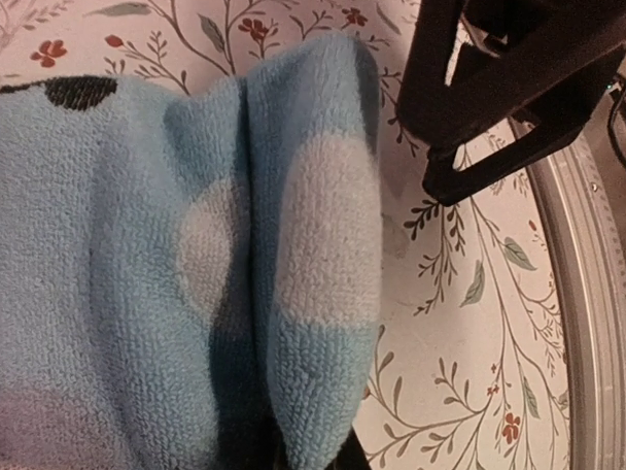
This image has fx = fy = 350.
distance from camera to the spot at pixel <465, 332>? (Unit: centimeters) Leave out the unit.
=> 14.2
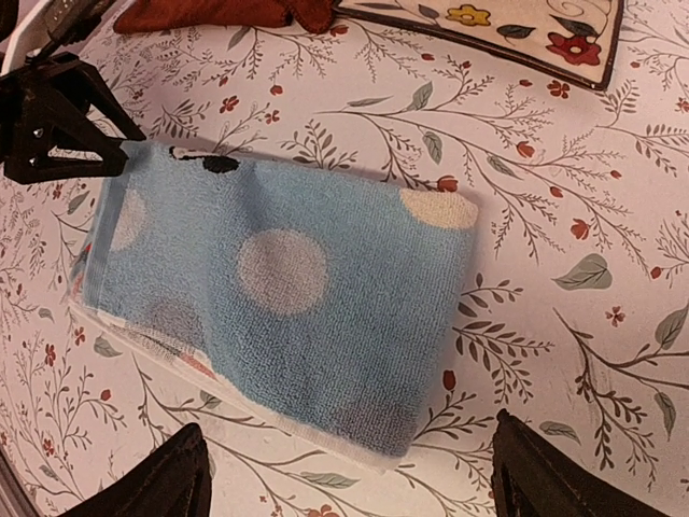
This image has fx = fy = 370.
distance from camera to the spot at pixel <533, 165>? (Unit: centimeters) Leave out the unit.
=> 18.4
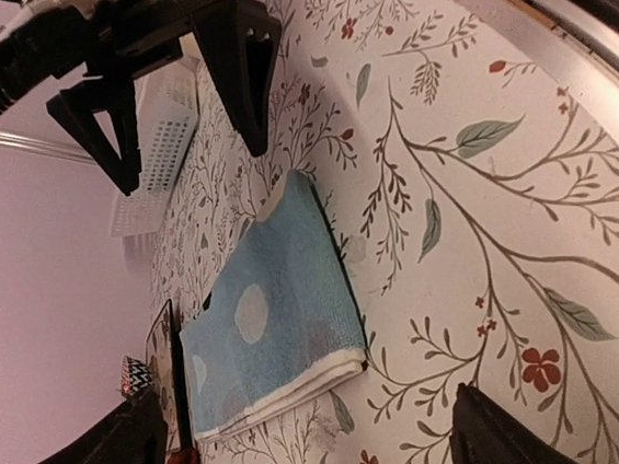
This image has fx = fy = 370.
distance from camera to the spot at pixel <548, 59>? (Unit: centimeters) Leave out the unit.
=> 11.4
